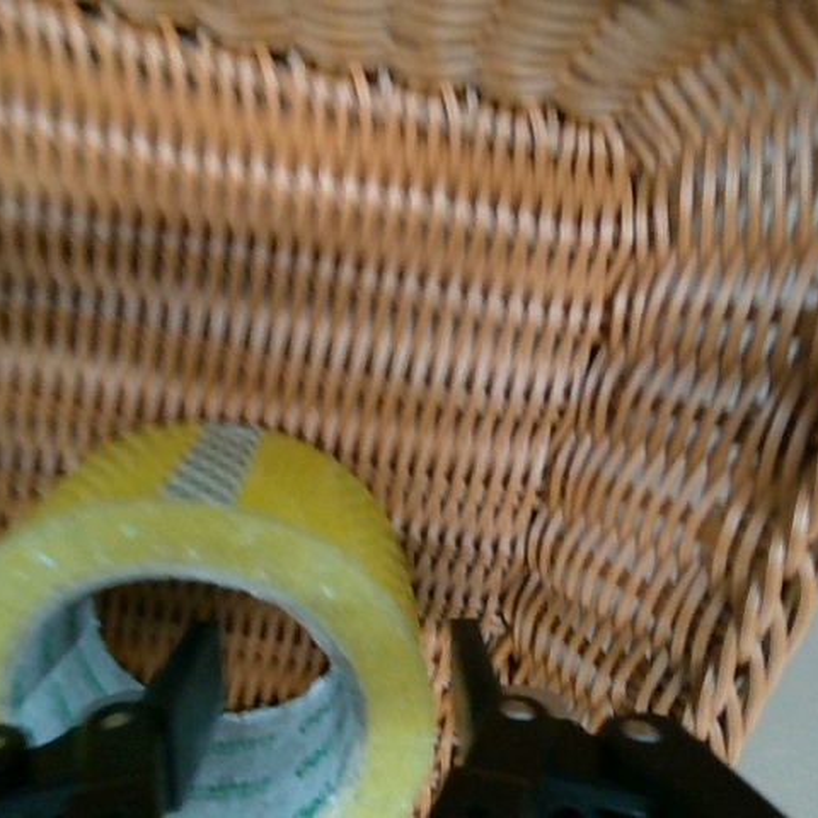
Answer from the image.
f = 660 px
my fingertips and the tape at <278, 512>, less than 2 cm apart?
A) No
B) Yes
A
